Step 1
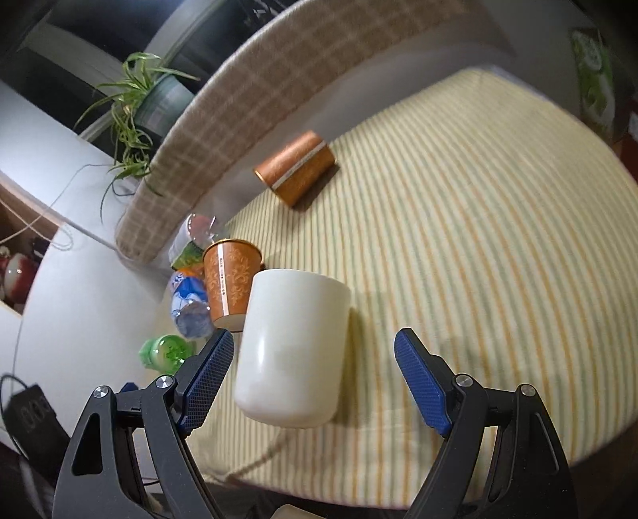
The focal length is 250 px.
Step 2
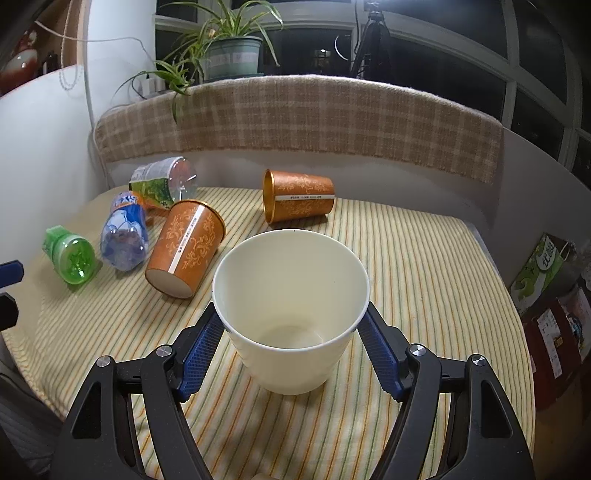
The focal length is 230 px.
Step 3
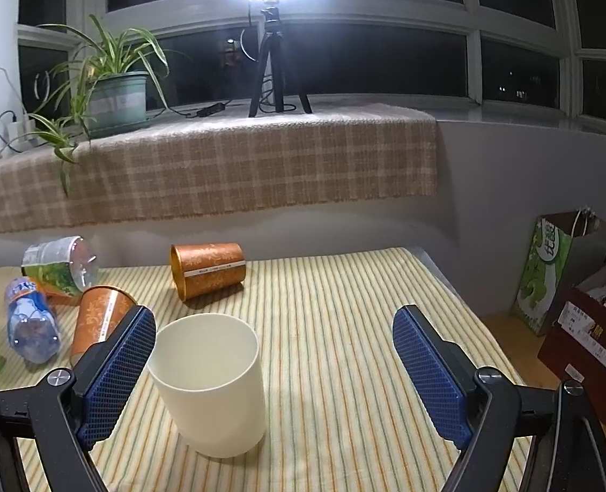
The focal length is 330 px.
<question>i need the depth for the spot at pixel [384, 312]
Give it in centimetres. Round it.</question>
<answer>Somewhere near 36 cm.</answer>
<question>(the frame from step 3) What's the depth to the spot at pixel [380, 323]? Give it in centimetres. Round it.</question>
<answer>The depth is 35 cm.</answer>
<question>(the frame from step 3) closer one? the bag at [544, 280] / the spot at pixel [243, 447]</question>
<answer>the spot at pixel [243, 447]</answer>
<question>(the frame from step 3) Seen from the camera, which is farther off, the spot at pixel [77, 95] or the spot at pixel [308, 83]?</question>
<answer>Farther: the spot at pixel [308, 83]</answer>
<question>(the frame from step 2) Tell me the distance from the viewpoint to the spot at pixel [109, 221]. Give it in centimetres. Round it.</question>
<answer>I'd estimate 20 cm.</answer>
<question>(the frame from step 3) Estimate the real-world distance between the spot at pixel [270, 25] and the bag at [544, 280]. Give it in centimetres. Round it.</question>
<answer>Around 73 cm.</answer>
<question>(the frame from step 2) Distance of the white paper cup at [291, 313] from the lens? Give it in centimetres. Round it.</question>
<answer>16 cm.</answer>
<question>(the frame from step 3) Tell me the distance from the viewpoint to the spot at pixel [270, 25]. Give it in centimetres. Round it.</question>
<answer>The spot at pixel [270, 25] sits about 47 cm away.</answer>
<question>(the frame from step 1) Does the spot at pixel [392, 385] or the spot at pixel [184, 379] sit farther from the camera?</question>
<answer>The spot at pixel [392, 385] is the more distant one.</answer>
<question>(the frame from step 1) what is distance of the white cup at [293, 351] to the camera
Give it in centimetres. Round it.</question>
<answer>13 cm, roughly.</answer>
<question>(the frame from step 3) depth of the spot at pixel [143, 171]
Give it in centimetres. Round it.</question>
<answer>Depth: 44 cm.</answer>
